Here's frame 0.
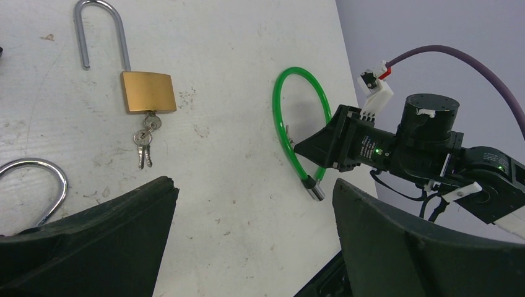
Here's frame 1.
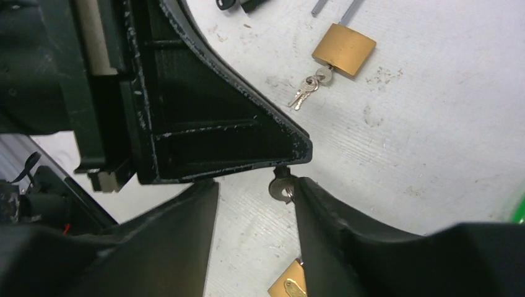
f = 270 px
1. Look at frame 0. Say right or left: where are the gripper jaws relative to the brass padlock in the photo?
right
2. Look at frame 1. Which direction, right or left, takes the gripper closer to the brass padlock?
right
